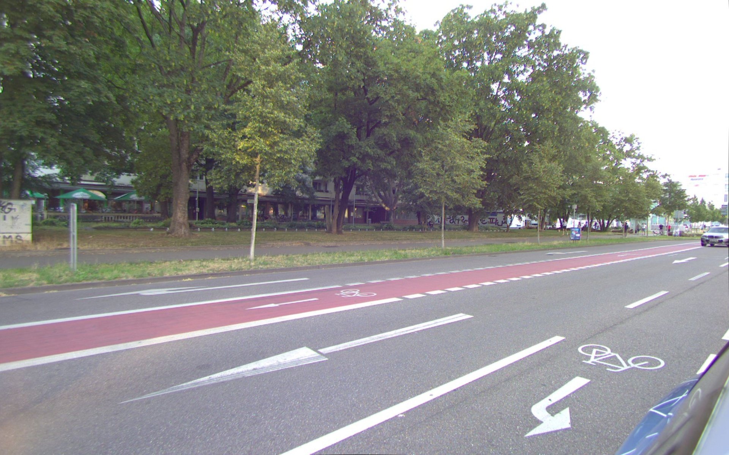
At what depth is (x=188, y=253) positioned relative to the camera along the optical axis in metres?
13.9

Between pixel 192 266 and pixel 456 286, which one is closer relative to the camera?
pixel 456 286

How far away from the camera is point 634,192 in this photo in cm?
3690

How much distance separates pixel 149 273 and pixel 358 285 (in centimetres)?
533

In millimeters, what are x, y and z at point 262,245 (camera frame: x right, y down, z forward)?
(-4411, 1001, 17176)

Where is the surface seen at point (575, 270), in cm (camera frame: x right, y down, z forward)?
(698, 146, 1218)

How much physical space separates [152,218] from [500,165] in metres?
28.3

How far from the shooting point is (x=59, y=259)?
1156 cm

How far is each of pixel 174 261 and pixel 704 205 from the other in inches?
3110

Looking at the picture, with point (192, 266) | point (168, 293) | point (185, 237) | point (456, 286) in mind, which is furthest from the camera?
point (185, 237)

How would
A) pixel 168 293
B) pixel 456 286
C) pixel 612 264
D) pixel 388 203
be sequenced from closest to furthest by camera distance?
pixel 168 293 < pixel 456 286 < pixel 612 264 < pixel 388 203

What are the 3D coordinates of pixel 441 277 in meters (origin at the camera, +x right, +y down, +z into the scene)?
(2.22, 1.42, 10.25)

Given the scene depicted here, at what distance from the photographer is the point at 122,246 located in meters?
14.2

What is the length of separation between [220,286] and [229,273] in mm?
1917

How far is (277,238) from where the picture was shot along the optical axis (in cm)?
1954

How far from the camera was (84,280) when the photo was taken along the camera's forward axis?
8.54m

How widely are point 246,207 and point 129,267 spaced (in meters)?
48.2

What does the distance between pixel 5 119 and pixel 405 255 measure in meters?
13.2

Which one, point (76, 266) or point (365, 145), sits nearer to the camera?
point (76, 266)

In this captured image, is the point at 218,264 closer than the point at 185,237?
Yes

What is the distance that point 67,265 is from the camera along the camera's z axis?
31.0 feet

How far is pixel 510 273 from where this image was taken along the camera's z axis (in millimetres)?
11141

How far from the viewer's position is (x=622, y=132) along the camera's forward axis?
174ft
